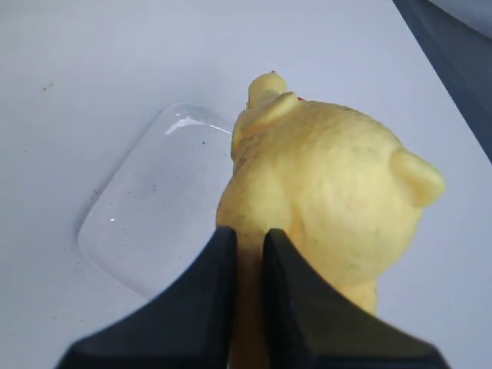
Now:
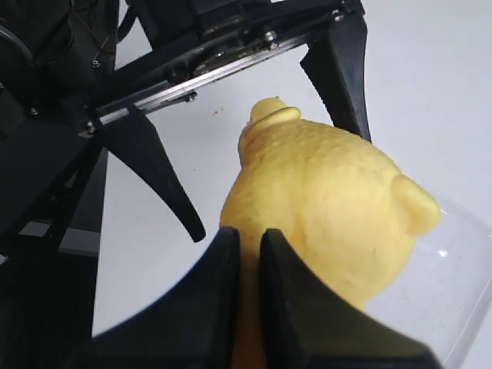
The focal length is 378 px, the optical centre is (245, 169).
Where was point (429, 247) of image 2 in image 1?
hidden
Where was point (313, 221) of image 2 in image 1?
moved
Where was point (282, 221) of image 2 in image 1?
moved
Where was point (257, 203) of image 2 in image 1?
moved
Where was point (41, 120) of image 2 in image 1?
out of view
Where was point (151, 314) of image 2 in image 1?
on the gripper
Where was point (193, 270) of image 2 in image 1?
on the gripper
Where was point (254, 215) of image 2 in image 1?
moved
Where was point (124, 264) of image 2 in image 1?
out of view
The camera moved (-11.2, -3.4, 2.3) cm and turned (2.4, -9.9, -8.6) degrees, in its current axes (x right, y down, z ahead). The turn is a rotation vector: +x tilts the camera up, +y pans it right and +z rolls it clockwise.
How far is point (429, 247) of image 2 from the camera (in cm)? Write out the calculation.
In image 1: hidden, so can't triangulate
Depth ≈ 44.2 cm
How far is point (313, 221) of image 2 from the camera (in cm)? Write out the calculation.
In image 1: it moved, so can't triangulate
Depth ≈ 13.3 cm
